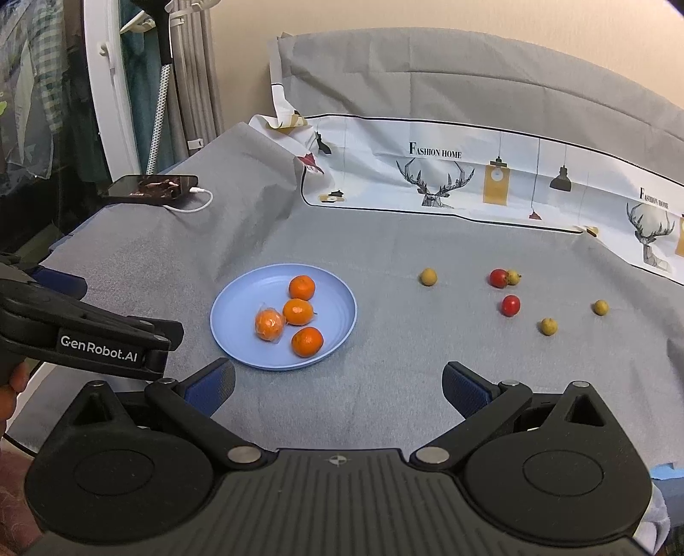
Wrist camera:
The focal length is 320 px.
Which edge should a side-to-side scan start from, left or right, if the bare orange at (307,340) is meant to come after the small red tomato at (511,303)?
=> right
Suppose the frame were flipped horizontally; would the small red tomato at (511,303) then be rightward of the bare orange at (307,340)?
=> no
